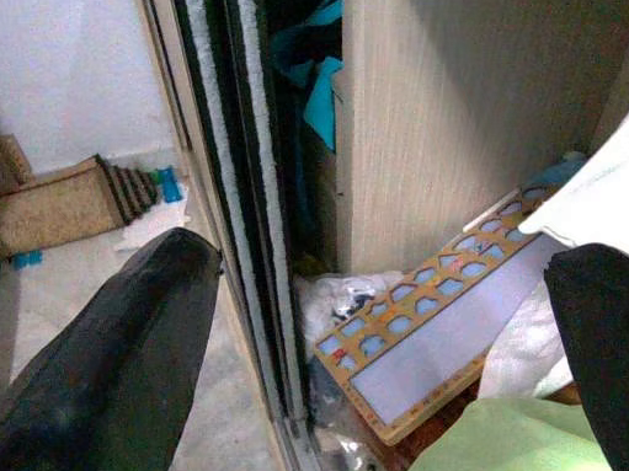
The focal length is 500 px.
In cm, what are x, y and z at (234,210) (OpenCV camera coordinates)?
(-8.1, -2.5, 51.5)

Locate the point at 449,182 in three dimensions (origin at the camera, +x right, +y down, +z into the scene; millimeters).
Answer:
(172, -67, 630)

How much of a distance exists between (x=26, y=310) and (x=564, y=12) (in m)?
1.16

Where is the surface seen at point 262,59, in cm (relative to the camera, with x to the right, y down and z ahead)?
(-3.9, -13.3, 38.1)

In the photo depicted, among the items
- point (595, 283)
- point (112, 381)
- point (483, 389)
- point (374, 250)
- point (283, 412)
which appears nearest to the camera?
point (112, 381)

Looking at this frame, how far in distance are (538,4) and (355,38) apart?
0.21 meters

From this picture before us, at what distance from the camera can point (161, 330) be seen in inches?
2.85

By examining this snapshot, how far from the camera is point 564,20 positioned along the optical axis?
0.54m

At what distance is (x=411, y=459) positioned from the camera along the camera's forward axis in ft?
1.54

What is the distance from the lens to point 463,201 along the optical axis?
2.177ft

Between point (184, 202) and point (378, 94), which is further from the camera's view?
point (184, 202)

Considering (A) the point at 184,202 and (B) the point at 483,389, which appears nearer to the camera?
(B) the point at 483,389

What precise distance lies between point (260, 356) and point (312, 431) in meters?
0.19

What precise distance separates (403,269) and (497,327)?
0.21 metres

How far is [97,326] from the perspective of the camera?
0.218ft

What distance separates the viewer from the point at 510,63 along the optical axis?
0.54 m

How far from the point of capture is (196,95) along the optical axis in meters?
0.44

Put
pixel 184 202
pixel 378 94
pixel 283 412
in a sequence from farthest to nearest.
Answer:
1. pixel 184 202
2. pixel 283 412
3. pixel 378 94

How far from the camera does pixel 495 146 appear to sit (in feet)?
2.03

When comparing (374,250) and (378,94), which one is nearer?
(378,94)

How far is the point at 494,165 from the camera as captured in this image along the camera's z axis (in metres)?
0.64

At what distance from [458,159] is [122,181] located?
1009 millimetres

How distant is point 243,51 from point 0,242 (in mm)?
1095
